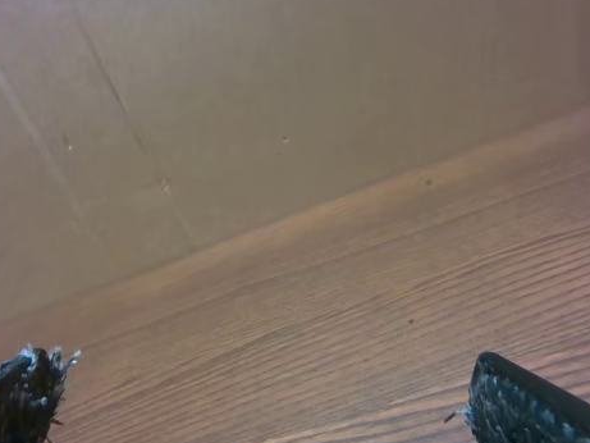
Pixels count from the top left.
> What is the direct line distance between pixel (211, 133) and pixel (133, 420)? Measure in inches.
14.8
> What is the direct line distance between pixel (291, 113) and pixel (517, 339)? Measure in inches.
15.8
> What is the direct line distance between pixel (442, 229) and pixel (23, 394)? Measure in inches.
17.4
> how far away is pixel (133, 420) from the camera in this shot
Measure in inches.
14.5
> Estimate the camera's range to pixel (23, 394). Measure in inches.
3.0
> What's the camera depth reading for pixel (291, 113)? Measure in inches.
23.0
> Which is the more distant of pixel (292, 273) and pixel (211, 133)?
pixel (211, 133)
